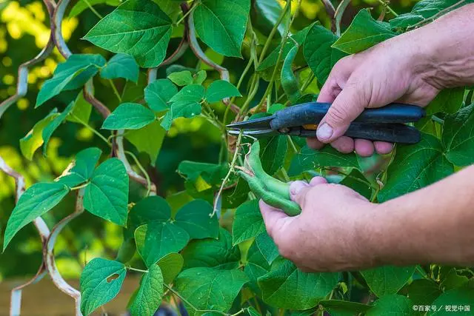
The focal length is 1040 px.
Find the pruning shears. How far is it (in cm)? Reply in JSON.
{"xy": [357, 129], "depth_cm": 98.3}
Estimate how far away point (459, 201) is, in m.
0.757
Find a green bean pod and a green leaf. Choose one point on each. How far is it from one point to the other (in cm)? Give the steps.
Green bean pod: pixel (270, 195), depth ~ 93.4 cm
Green leaf: pixel (295, 287), depth ~ 100.8 cm
Difference across the image ~ 9.6 cm
Depth difference = 100.8 - 93.4 = 7.4 cm
Distance = sqrt(difference across the image**2 + depth difference**2) = sqrt(9.6**2 + 7.4**2) = 12.1 cm
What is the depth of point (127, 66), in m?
1.181
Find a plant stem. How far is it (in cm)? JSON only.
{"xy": [228, 173], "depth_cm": 99.6}
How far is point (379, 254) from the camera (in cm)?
80.8
